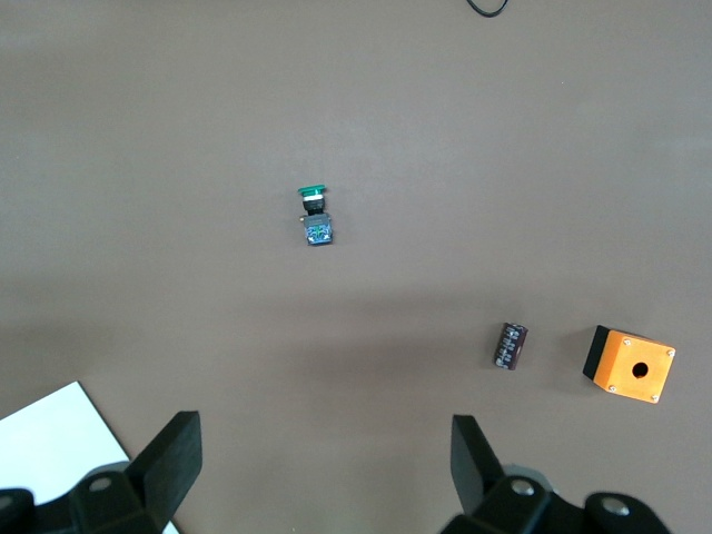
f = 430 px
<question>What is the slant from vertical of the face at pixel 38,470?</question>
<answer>15°</answer>
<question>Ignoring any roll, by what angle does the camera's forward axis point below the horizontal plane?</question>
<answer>83°</answer>
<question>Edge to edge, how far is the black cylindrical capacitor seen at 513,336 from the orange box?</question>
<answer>10 centimetres</answer>
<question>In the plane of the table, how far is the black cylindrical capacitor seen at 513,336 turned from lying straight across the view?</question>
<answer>74°</answer>
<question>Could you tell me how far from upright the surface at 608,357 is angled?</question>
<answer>0°</answer>
